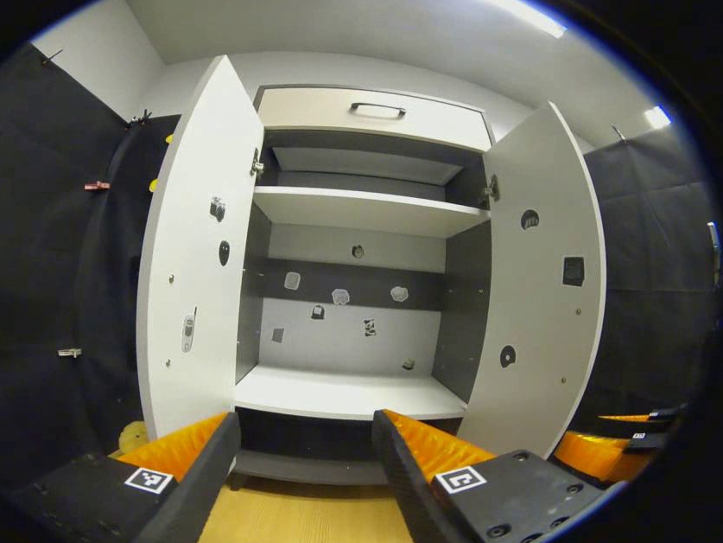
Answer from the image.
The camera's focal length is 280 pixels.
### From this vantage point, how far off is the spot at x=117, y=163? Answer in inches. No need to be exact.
That's 25 inches.

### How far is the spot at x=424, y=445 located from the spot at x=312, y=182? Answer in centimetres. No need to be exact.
About 67 centimetres, straight-line.

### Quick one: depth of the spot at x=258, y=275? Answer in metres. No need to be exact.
It's about 0.57 metres away.

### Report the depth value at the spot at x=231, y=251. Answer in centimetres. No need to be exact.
Roughly 36 centimetres.

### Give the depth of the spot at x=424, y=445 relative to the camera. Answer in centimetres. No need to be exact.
Roughly 10 centimetres.

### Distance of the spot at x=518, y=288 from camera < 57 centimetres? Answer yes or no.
yes

